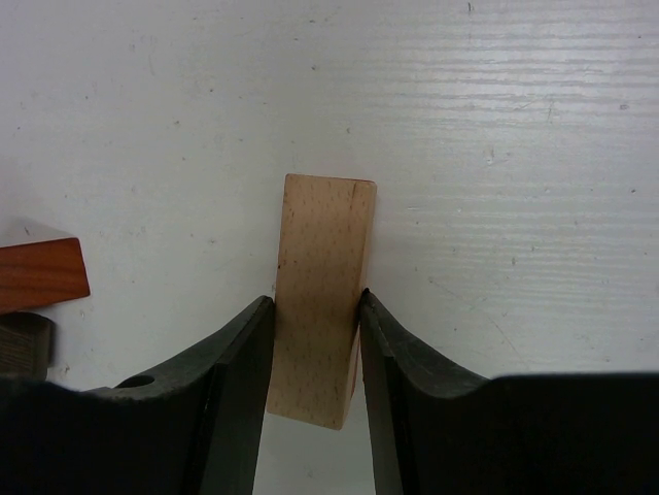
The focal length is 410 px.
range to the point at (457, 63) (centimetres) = 14.9
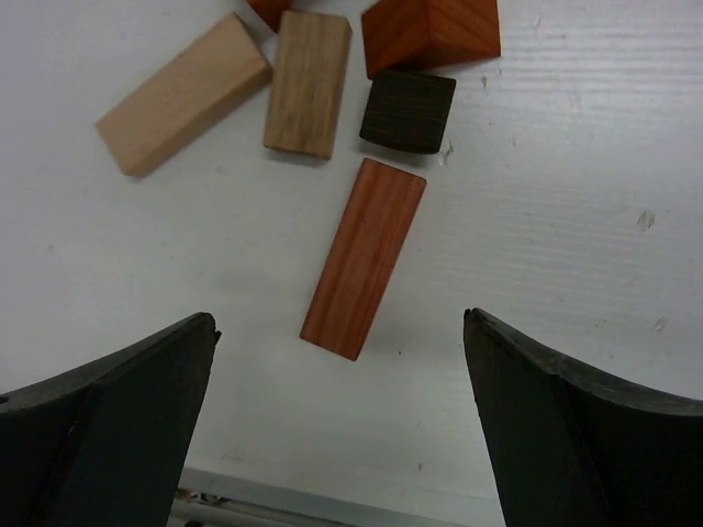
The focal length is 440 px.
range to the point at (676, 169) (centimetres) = 18.0
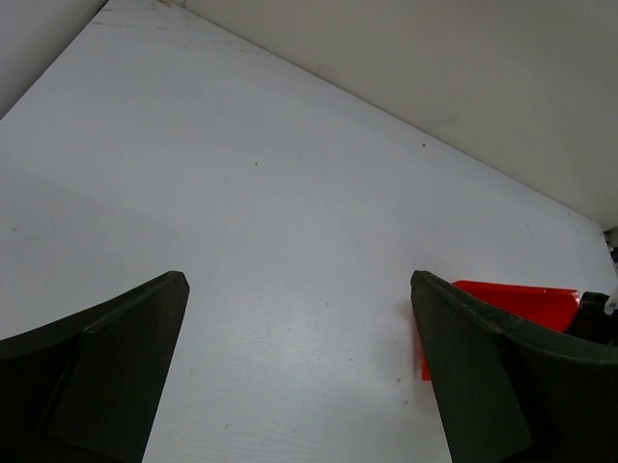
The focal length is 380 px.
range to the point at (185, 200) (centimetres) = 46.1
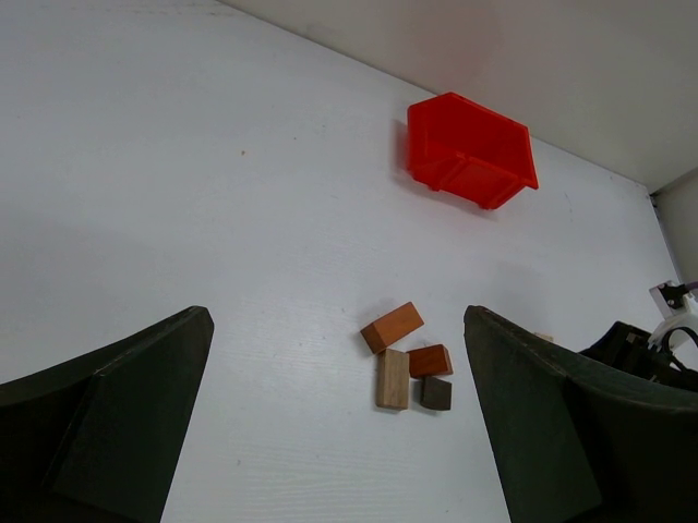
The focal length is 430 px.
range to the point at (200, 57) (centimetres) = 53.6
